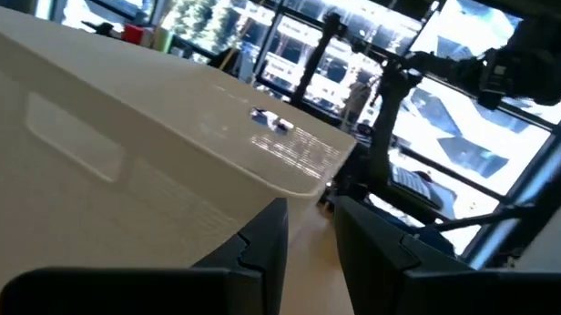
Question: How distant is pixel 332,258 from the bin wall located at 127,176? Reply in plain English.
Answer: I'd say 456 mm.

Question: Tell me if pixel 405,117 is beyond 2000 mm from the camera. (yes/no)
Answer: Yes.

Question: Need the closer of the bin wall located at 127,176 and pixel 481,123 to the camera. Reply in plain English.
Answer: The bin wall located at 127,176 is closest.

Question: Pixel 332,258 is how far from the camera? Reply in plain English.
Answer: Estimated at 550 mm.

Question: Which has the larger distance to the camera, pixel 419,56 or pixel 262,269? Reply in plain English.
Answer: Pixel 419,56 is more distant.

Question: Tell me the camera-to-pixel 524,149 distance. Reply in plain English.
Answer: 2916 mm, roughly.

